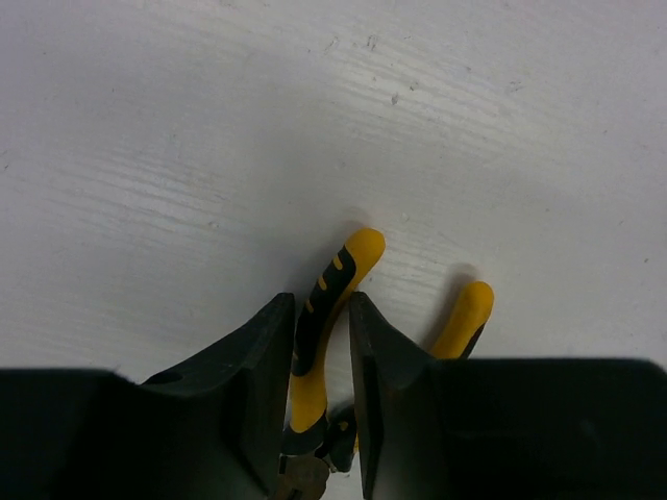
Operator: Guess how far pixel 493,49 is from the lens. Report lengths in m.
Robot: roughly 0.121m
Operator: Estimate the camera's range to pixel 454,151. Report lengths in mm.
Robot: roughly 130mm
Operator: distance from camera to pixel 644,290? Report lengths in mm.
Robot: roughly 155mm
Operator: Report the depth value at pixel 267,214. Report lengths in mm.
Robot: roughly 131mm
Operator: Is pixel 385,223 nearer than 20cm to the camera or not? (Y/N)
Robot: Y
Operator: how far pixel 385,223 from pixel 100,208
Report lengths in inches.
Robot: roughly 3.6in
